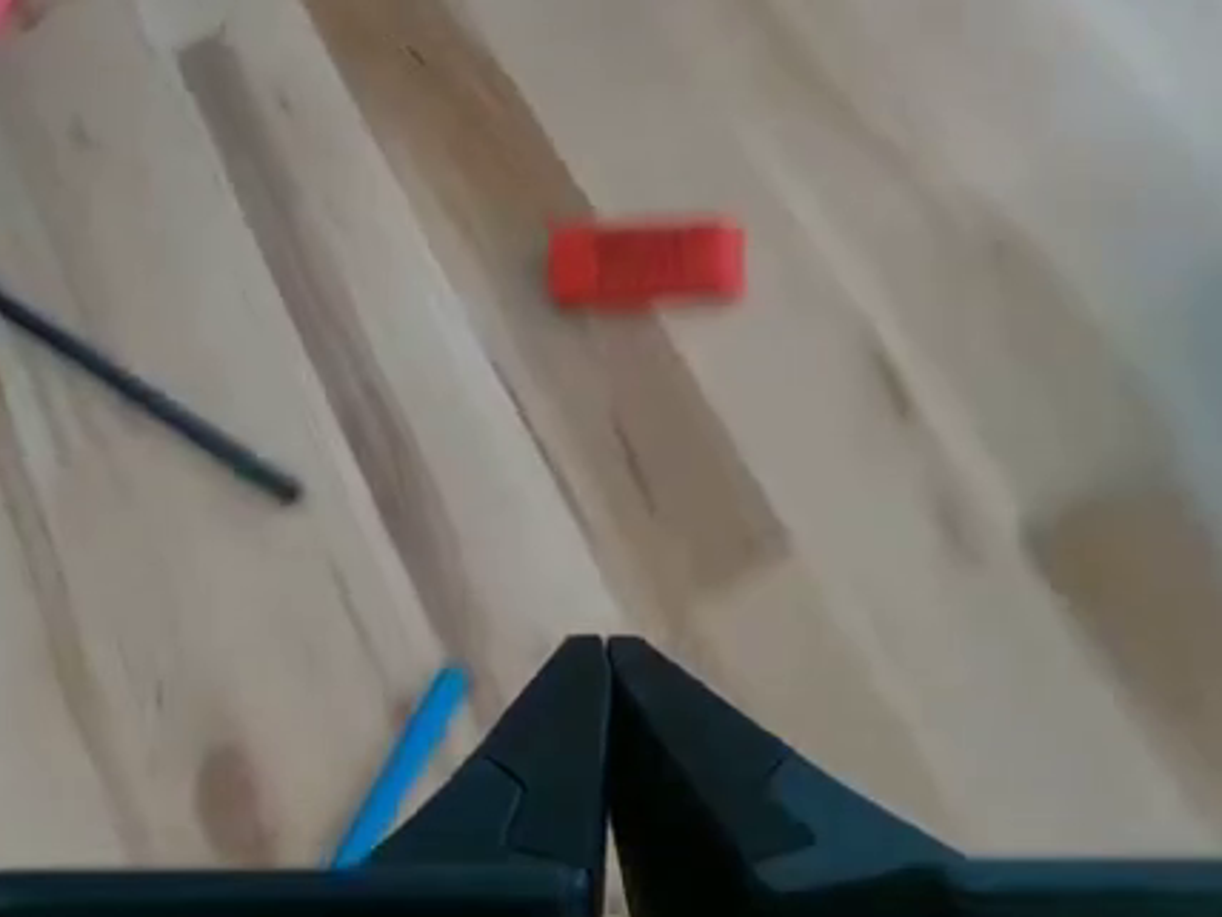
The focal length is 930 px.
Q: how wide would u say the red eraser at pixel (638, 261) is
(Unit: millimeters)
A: 21 millimeters.
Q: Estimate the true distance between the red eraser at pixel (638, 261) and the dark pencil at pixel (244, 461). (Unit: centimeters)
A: 11.6 centimeters.
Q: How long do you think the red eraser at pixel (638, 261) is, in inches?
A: 1.9 inches.
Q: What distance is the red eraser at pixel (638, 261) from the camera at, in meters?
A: 0.236 meters.
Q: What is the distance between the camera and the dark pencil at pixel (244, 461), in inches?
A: 9.7 inches.
